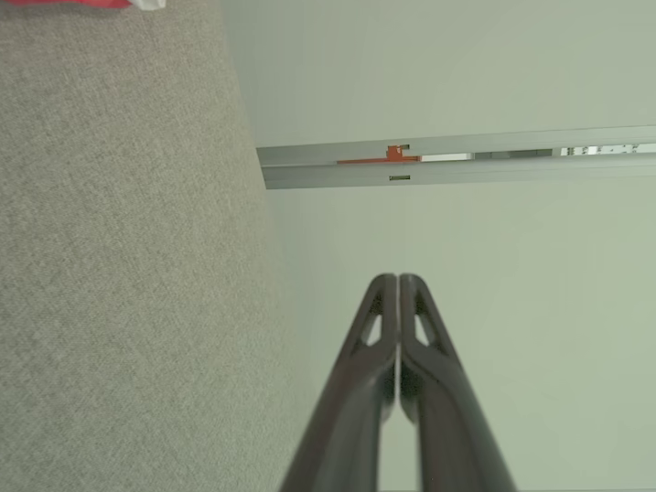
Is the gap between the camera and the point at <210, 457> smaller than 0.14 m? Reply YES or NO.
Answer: NO
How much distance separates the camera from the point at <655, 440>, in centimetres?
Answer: 93.0 cm or so.
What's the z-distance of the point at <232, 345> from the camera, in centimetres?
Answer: I'd say 31.8 cm.
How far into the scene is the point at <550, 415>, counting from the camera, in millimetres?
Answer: Somewhere near 947 mm.
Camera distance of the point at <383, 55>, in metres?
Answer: The depth is 0.642 m.
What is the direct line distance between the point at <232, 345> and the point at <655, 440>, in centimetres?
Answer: approx 110.1 cm
